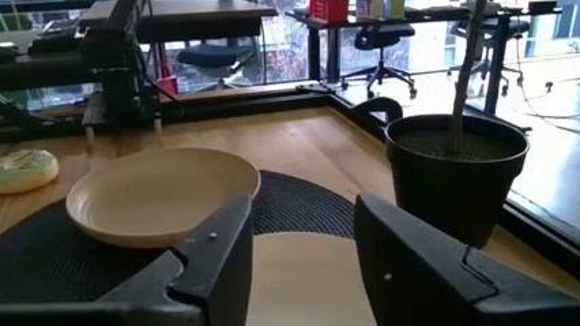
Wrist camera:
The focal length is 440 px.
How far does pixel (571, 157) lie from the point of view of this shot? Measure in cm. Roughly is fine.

around 259cm

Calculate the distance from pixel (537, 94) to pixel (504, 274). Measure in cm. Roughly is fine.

around 406cm

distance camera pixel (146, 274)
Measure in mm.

around 66mm

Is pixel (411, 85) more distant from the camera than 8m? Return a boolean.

false

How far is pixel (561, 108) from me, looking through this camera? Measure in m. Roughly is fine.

around 3.27m

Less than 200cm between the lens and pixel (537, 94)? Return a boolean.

false

